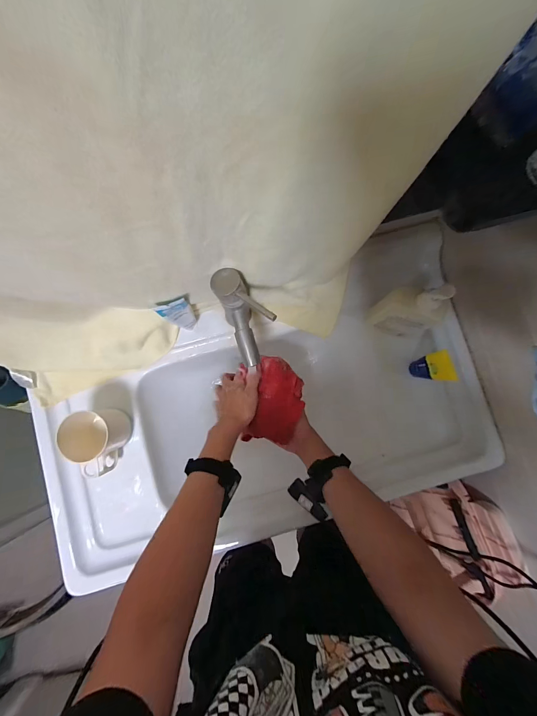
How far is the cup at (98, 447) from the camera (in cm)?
52.9
